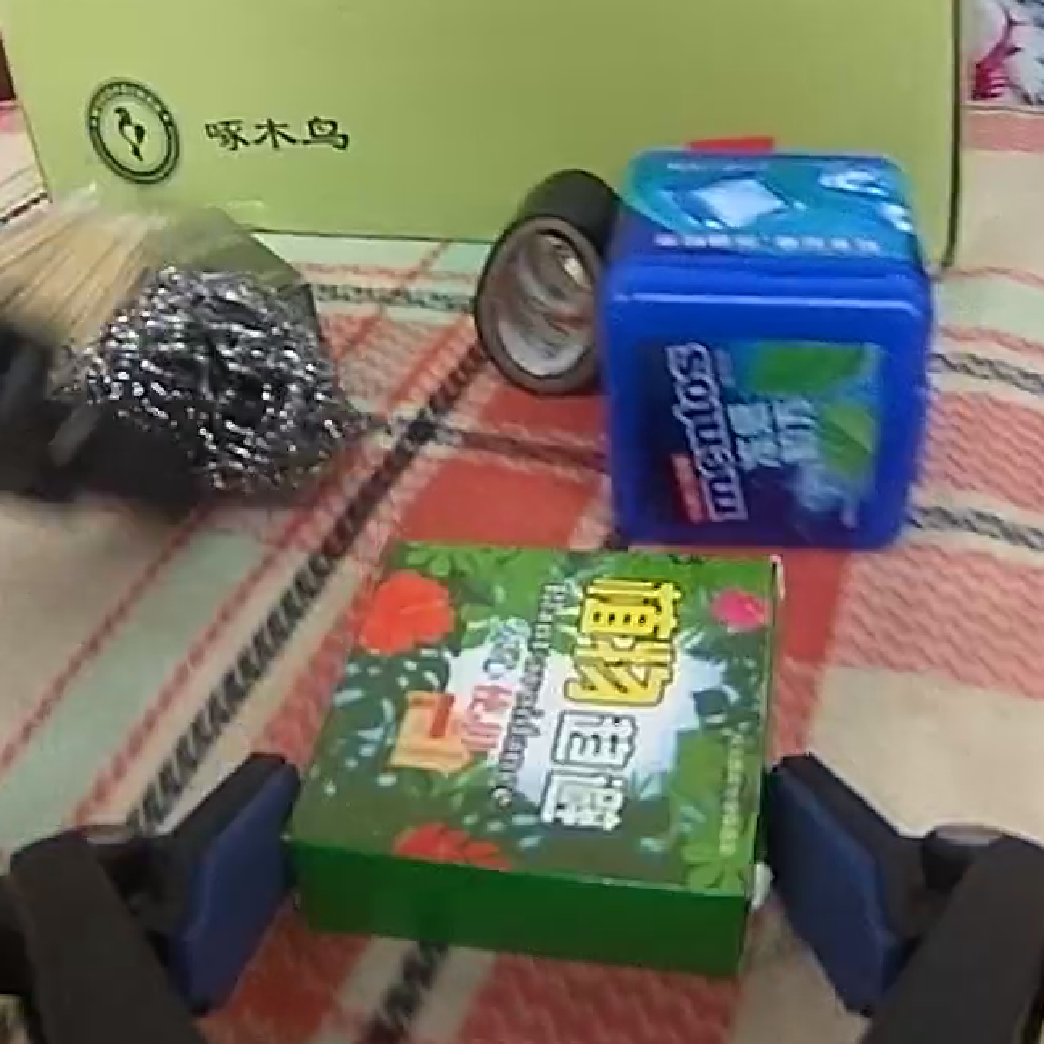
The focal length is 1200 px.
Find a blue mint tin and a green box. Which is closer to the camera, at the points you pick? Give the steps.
Blue mint tin: at (762, 314), depth ≈ 18.2 cm
Green box: at (538, 758), depth ≈ 13.1 cm
Comparison: 13.1 < 18.2
Closer: green box
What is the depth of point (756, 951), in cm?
14.6
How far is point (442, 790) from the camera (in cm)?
12.9
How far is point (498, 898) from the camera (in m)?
0.125
